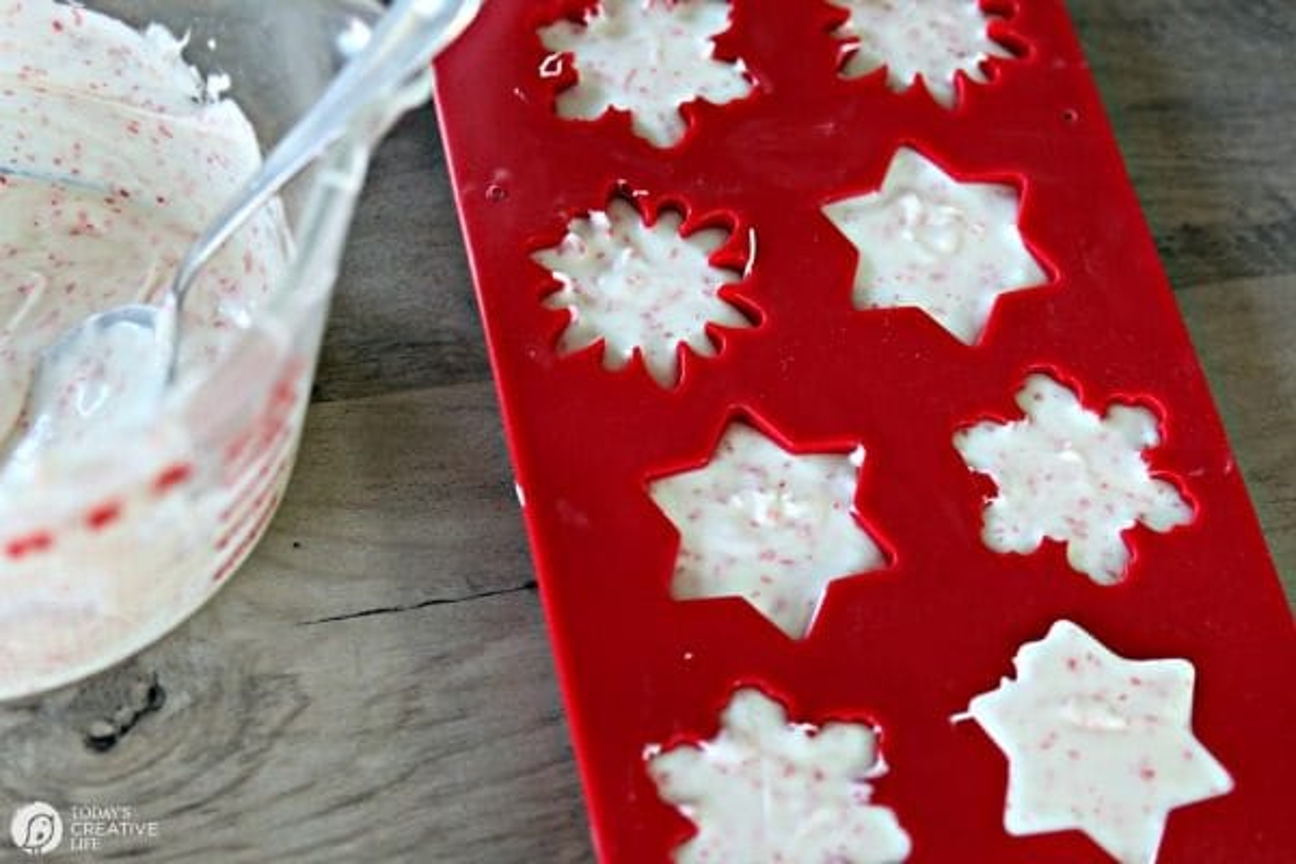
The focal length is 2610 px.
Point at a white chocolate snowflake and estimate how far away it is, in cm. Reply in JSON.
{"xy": [1070, 478], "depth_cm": 45.1}
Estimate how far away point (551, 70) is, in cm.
48.6
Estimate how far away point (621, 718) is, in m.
0.423
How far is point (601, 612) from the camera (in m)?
0.431
